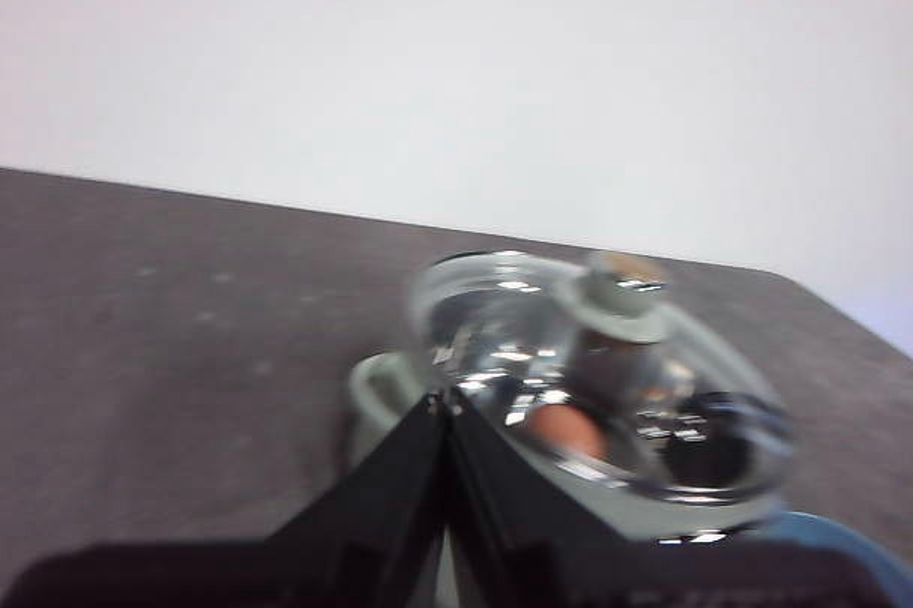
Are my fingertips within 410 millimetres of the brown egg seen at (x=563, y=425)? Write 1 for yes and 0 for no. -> 1
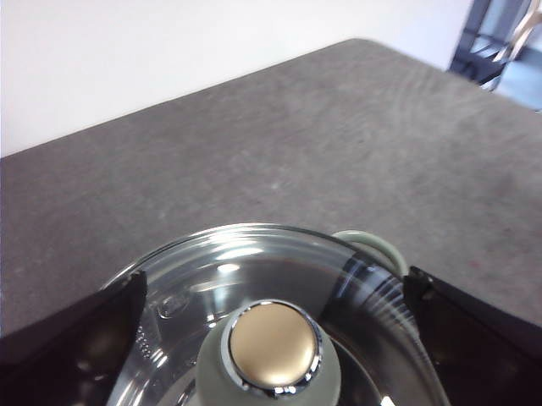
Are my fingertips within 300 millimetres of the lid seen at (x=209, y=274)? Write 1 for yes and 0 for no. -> 1
